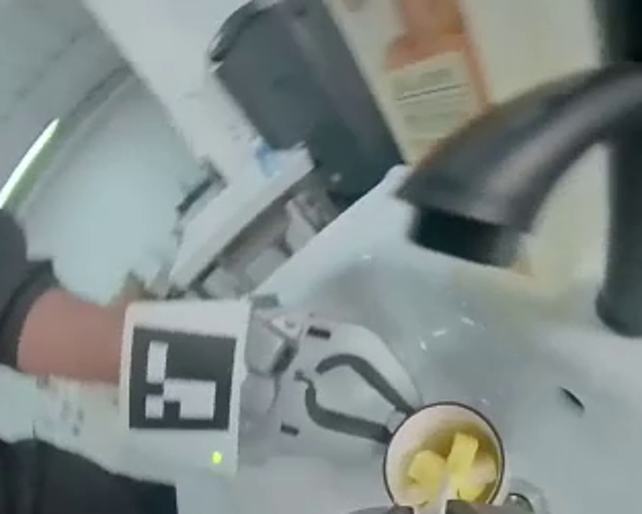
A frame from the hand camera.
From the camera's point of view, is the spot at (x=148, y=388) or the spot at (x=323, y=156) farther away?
The spot at (x=323, y=156)

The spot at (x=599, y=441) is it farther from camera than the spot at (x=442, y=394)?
No

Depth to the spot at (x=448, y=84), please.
0.121 meters

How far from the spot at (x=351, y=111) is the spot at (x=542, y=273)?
1.314 meters

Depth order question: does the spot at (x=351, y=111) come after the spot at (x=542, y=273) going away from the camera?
Yes

